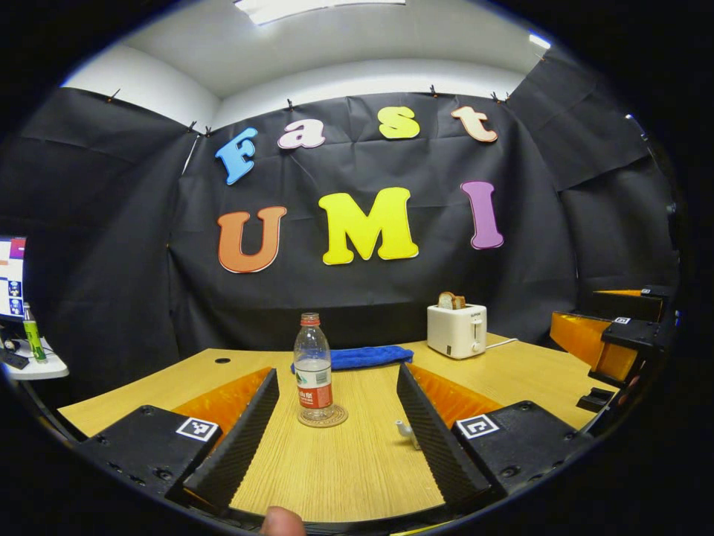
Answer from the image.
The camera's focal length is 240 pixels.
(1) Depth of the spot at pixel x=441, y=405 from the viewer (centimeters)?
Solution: Approx. 9.0 cm.
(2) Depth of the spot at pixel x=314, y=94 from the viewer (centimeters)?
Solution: Approx. 104.1 cm.
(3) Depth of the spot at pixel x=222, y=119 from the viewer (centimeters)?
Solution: Approx. 109.5 cm.
